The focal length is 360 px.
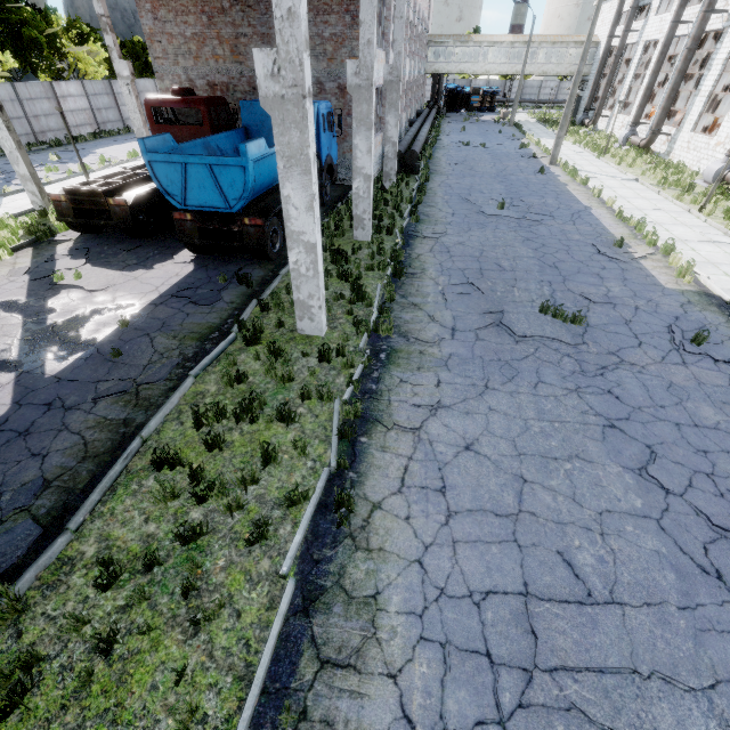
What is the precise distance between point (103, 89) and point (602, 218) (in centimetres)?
3918

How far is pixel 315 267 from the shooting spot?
23.5 ft

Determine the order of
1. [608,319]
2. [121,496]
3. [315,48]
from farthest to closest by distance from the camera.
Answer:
[315,48], [608,319], [121,496]

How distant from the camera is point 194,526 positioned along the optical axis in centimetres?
446

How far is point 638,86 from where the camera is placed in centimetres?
3148

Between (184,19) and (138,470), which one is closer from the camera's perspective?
(138,470)

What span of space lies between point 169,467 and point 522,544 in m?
4.95

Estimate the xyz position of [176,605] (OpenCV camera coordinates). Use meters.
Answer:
(-2.10, 2.67, 4.05)

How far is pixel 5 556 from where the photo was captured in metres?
4.37

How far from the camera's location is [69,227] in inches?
491

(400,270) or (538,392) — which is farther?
(400,270)

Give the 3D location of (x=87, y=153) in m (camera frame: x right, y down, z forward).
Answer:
(-18.92, -14.41, 24.86)

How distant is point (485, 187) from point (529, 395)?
626 inches

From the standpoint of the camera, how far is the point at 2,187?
54.5 ft

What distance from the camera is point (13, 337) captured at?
800cm

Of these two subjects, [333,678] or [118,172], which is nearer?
[333,678]

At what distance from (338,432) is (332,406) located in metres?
0.80

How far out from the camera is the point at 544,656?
12.2 feet

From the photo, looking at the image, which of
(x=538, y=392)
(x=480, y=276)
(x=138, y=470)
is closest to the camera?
(x=138, y=470)

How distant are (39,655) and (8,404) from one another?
4690mm

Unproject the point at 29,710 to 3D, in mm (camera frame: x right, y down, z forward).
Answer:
(-3111, 3196, 3381)

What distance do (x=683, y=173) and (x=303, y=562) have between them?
28.4 metres

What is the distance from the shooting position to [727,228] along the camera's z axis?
1416cm
